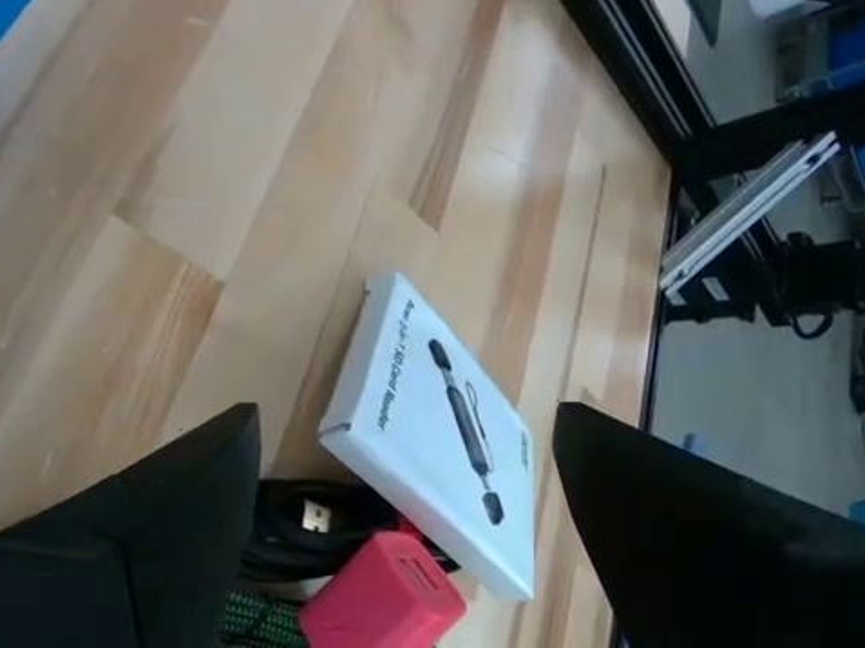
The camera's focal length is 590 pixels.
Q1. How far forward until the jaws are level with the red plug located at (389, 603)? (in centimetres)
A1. About 3.9 centimetres.

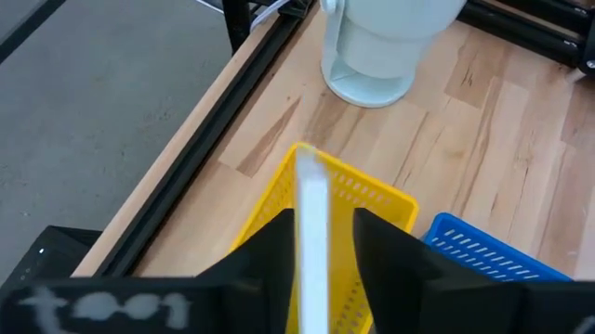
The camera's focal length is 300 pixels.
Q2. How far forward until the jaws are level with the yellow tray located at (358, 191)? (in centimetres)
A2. About 13.7 centimetres.

